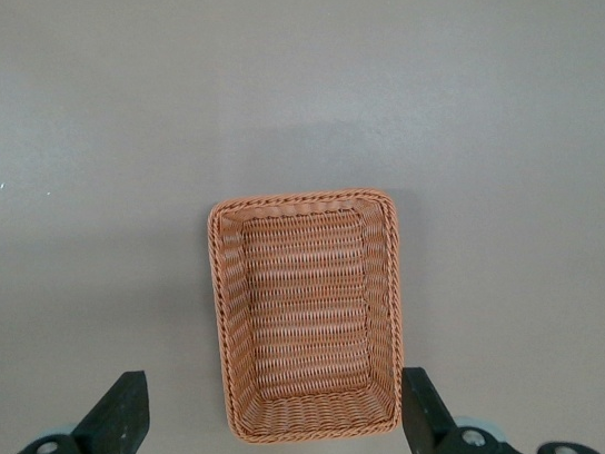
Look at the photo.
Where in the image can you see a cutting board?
Not visible
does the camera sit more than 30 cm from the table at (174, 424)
Yes
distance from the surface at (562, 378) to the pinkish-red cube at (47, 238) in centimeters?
Not in this picture
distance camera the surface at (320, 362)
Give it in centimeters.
63.2
